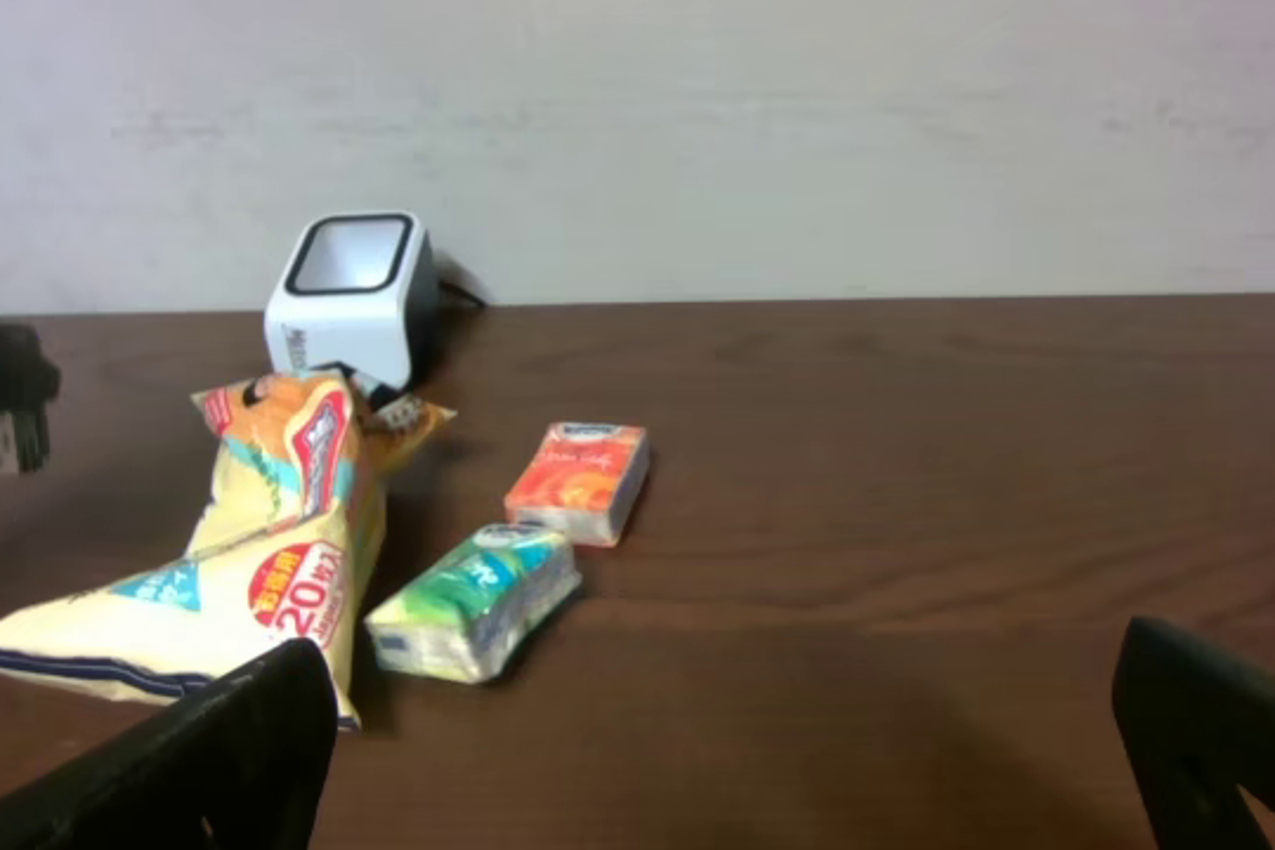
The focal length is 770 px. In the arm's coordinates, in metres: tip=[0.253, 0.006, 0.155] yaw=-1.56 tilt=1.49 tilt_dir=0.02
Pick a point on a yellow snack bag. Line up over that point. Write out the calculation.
Yellow snack bag: pixel (145, 636)
Going straight down, the gripper lands: below the image
Offset right in the image ≈ -0.197 m
Offset up in the image ≈ 0.122 m
Image right, in the arm's axes = (cos(yaw), sin(yaw)) = (cos(-1.56), sin(-1.56)) = (0.011, -1.000)
Image up, in the arm's axes = (-sin(yaw), cos(yaw)) = (1.000, 0.011)
Move = offset right × image right + offset up × image up = -0.197 × (0.011, -1.000) + 0.122 × (1.000, 0.011) = (0.120, 0.198) m
New position = tip + move = (0.253, 0.006) + (0.120, 0.198) = (0.373, 0.204) m
Length of the move = √(0.120² + 0.198²) = 0.232 m
Already lined up (within 0.02 m)? 0.232 ≥ 0.02, so no
